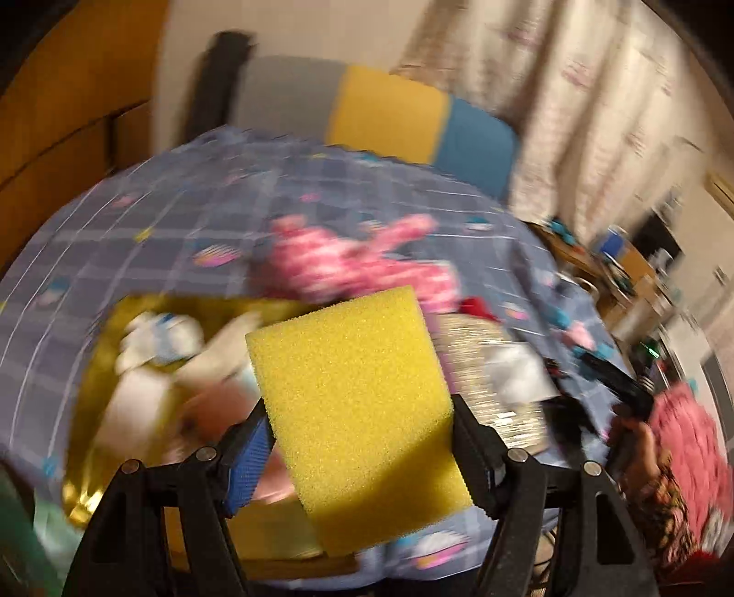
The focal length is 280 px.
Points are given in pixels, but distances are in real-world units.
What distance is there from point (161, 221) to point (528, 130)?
1.27 m

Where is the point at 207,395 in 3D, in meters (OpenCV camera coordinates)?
(-0.139, 0.068, 0.224)

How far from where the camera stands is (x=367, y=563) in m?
0.20

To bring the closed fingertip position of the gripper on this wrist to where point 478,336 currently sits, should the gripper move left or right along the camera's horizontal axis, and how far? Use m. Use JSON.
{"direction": "right", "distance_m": 0.123}

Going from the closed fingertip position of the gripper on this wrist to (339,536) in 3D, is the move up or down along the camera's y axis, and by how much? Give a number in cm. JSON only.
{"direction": "down", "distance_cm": 4.6}

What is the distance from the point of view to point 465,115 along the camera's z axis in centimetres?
80.0

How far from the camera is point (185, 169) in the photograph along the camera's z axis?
55.7cm

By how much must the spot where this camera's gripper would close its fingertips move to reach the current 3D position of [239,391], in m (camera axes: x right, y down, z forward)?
(-0.115, 0.032, 0.116)

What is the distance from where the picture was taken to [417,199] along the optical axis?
0.74 meters

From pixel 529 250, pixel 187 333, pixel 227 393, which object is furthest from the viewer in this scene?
pixel 529 250

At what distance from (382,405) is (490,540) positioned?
0.993ft

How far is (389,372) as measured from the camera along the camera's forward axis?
9.7 cm

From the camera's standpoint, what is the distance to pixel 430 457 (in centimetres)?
9.2

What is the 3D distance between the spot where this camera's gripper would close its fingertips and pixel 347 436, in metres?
0.04

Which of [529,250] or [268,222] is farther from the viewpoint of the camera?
[529,250]

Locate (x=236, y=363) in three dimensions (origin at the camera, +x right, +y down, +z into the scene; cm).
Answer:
(-12.8, 4.4, 27.0)

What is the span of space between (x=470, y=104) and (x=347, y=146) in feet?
1.82

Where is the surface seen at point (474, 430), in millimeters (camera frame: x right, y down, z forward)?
(38, 36, 83)

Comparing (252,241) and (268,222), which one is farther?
(268,222)

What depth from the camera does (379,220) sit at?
619mm

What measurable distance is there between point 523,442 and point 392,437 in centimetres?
19.2

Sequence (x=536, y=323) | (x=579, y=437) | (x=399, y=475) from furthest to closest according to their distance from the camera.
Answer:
(x=536, y=323), (x=579, y=437), (x=399, y=475)

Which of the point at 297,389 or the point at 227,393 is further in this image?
the point at 227,393

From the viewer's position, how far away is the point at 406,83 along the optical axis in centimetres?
73.0

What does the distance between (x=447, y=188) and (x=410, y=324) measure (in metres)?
0.86

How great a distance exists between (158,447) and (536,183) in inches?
56.03

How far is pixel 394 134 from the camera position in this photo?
0.82 meters
